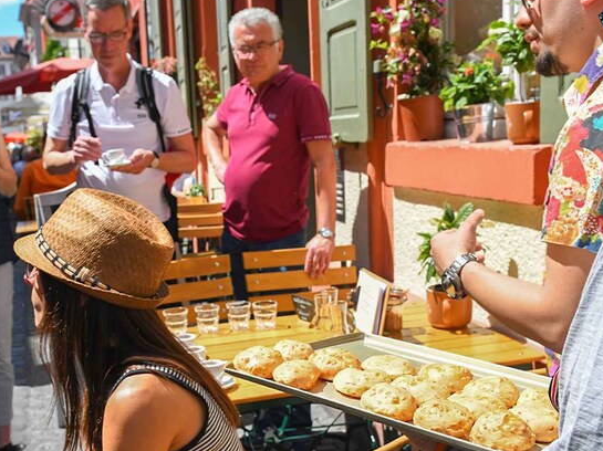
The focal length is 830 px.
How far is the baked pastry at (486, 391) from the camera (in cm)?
184.8
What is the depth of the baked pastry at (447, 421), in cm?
158.2
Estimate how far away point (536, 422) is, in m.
1.620
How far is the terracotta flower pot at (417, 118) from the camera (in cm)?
475.8
